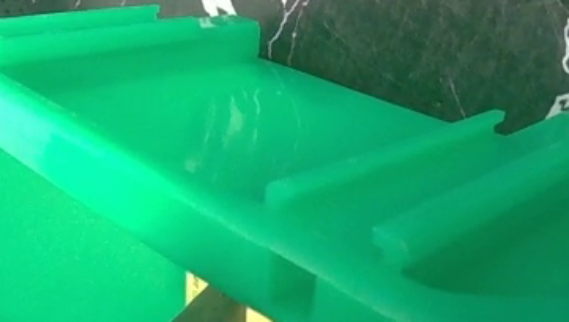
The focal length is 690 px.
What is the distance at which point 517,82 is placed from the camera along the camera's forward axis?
130 mm

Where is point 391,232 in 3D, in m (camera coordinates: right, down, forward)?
(0.011, 0.008, 0.072)

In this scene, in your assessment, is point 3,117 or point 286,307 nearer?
point 286,307

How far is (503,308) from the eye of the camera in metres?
0.059

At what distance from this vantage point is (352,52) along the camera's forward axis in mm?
158

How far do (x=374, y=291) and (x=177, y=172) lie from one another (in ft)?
0.104

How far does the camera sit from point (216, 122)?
0.377 feet

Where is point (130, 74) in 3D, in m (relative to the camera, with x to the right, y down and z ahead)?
(-0.030, -0.016, 0.134)

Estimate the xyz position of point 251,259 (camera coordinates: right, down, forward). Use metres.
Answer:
(-0.003, 0.011, 0.072)

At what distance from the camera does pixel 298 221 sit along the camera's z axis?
7.6 centimetres

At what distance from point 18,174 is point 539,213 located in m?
0.118

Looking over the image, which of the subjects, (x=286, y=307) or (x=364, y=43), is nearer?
(x=286, y=307)

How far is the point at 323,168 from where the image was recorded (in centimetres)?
8.4

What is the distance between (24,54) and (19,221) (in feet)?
0.196

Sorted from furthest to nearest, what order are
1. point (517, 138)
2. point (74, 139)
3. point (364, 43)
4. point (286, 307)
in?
1. point (364, 43)
2. point (517, 138)
3. point (74, 139)
4. point (286, 307)

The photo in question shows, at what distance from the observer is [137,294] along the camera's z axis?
0.661 ft

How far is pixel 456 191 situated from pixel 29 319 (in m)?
0.135

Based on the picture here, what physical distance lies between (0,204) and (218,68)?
0.060m

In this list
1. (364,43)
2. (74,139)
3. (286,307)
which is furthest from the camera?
(364,43)

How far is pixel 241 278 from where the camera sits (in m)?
0.074

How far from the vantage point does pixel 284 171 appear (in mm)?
95

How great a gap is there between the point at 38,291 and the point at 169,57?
7.6cm
